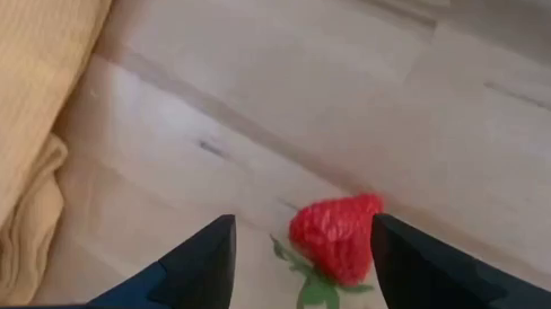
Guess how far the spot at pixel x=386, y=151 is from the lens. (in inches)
5.4 in

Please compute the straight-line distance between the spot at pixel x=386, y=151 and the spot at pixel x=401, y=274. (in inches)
2.4 in

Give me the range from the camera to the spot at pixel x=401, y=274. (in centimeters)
8.5 cm

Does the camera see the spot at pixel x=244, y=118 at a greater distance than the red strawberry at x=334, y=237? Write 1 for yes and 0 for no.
1

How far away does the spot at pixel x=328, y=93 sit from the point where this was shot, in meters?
0.140 m

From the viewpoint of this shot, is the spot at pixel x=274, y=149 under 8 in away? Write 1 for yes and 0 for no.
1

